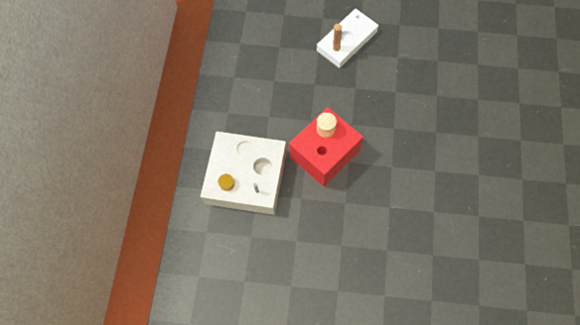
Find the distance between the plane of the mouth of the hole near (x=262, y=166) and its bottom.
0.015 m.
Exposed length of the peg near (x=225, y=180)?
0.010 m.
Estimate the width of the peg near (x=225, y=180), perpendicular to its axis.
0.019 m.
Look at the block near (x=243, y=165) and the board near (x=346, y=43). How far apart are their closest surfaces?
0.142 m.
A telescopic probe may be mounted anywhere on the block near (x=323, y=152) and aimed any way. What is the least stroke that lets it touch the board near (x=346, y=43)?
0.086 m.
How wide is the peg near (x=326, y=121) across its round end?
0.022 m.
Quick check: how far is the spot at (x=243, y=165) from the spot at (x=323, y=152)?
0.098 m.
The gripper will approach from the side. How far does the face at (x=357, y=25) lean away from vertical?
90°.
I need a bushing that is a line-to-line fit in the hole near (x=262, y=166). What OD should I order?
0.023 m.
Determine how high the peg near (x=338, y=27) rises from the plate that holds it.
0.043 m.
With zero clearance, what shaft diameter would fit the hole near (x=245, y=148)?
0.021 m.
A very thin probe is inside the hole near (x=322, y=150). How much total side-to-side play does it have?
0.012 m.
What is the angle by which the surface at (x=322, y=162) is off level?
1°.
